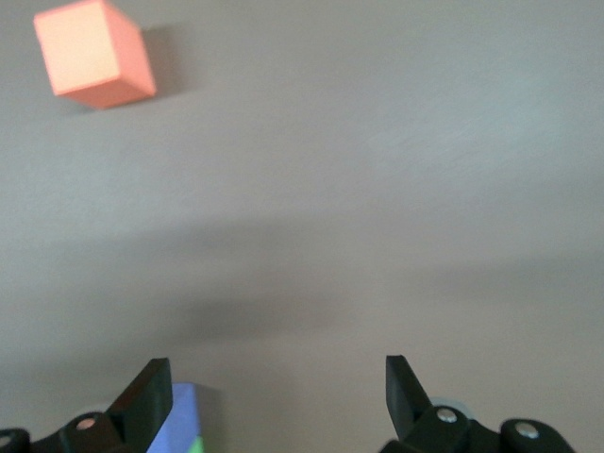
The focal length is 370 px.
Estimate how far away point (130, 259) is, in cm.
37.3
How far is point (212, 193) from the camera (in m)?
0.356
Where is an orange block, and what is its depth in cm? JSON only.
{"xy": [92, 46], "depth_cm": 28.3}
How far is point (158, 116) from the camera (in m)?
0.352
